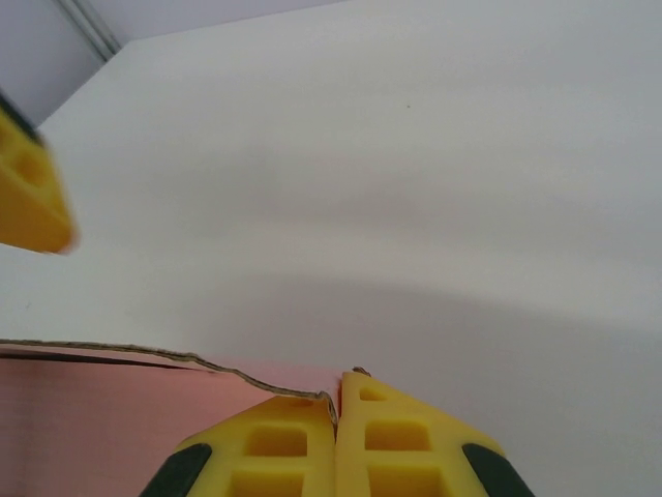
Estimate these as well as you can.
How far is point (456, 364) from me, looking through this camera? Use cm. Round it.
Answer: 19cm.
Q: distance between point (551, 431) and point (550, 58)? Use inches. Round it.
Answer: 11in.
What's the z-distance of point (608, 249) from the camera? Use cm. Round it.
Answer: 20cm.
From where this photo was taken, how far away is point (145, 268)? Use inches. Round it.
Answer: 12in.
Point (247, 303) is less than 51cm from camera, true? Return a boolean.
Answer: True
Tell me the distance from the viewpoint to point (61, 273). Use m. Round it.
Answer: 0.33m.
